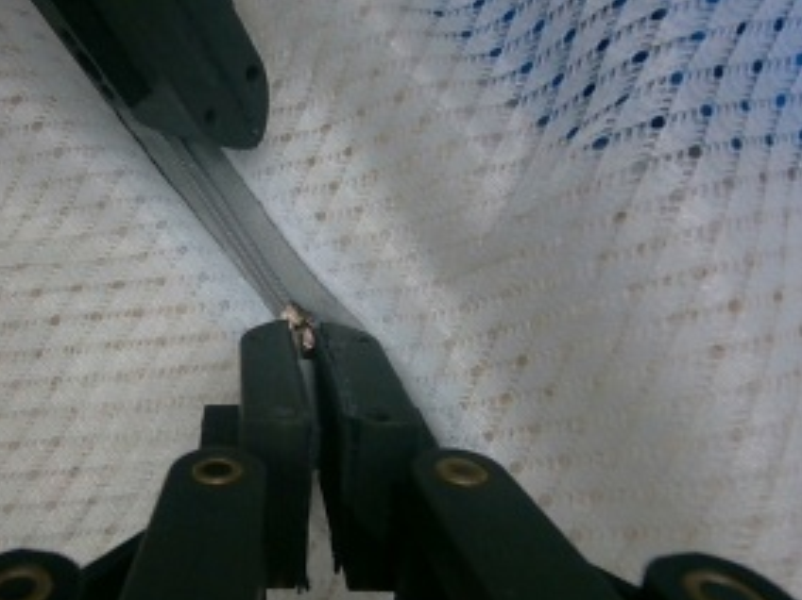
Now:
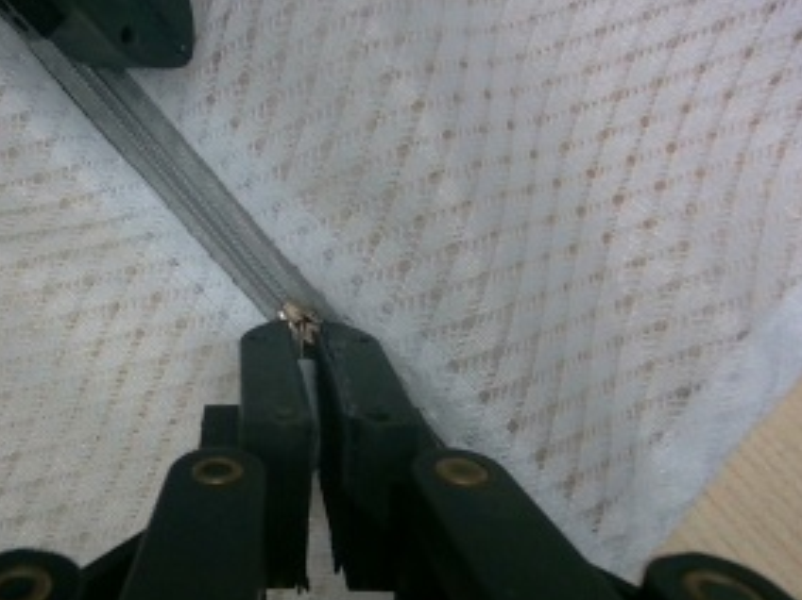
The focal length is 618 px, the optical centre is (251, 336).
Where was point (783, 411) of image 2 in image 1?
out of view
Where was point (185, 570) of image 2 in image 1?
on the gripper
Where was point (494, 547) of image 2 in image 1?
on the gripper
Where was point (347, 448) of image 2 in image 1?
on the gripper
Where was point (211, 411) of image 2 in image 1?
on the gripper
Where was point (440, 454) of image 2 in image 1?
on the gripper
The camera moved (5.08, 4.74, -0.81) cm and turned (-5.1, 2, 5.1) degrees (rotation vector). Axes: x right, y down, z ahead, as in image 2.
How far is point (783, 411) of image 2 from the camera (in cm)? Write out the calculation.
Same point in image 1: out of view, so can't triangulate
Depth ≈ 10.7 cm
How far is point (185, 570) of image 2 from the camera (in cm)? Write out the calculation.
Same point in image 1: it moves with the camera, so can't triangulate
Depth ≈ 5.3 cm
